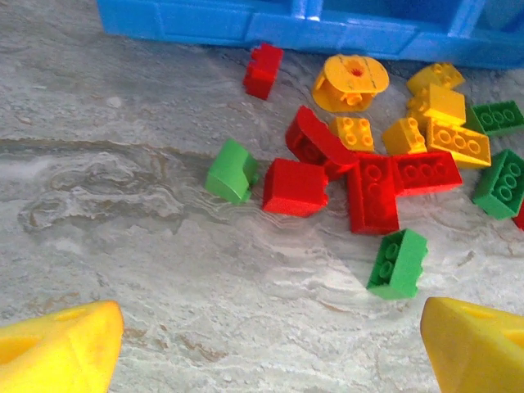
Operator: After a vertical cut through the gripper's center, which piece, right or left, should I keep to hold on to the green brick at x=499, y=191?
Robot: right
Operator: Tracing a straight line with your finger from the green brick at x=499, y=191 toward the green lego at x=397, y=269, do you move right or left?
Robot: left
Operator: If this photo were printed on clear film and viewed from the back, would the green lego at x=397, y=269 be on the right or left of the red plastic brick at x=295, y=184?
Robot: left
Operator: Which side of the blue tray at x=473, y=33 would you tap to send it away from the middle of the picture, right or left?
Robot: left
